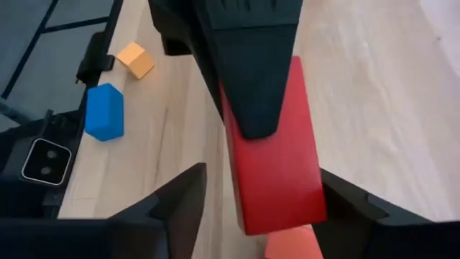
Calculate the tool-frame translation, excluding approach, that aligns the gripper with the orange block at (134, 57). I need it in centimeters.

left: 13.4, then up: 3.9

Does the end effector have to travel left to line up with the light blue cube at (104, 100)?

yes

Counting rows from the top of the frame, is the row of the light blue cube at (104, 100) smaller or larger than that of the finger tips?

smaller

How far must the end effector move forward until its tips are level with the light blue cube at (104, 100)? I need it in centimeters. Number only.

16.6

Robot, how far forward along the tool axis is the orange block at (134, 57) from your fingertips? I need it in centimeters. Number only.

21.3

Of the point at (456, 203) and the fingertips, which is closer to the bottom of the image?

the point at (456, 203)

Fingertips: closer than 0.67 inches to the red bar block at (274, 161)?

no

